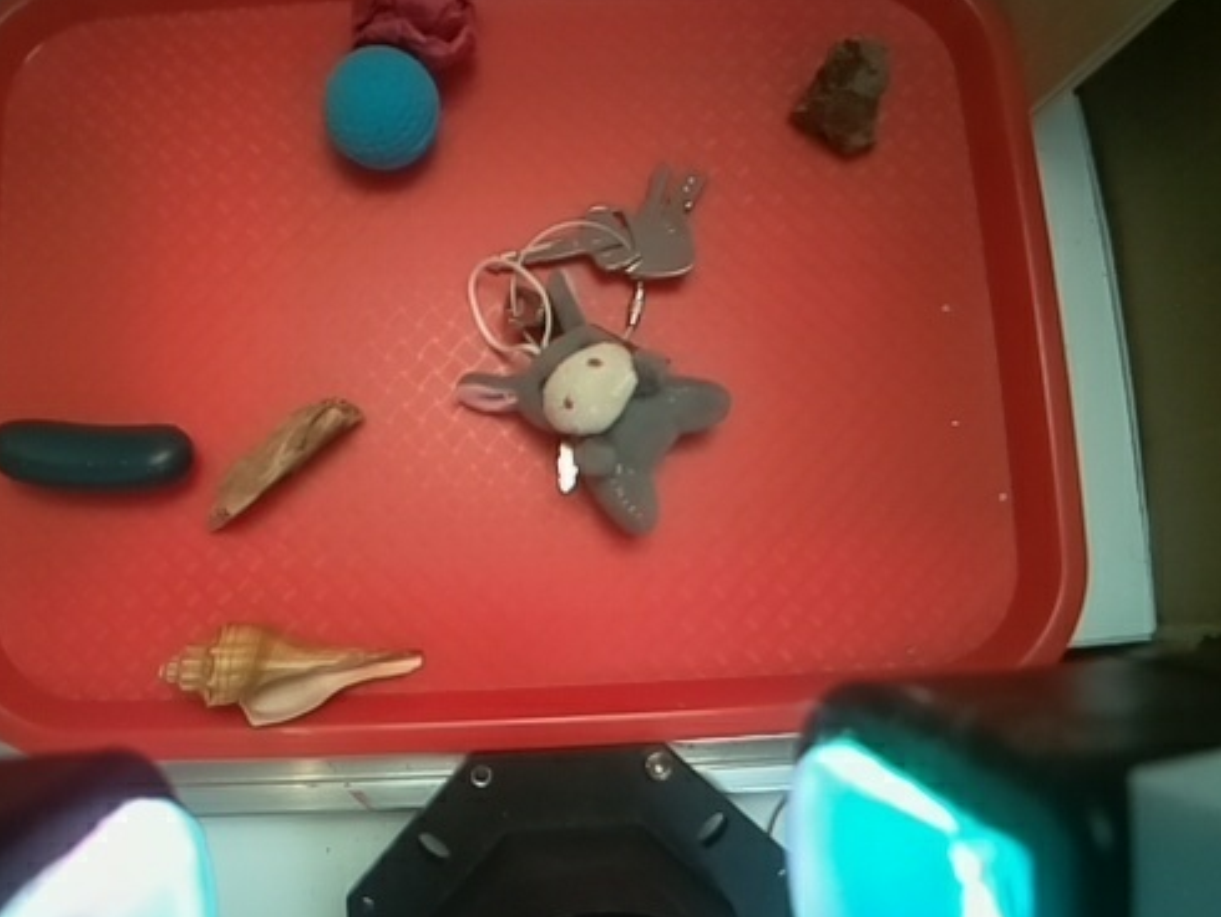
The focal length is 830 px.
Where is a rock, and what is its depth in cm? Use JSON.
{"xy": [843, 95], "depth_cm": 29.0}
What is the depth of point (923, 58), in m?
0.32
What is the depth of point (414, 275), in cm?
30.7
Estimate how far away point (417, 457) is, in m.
0.30
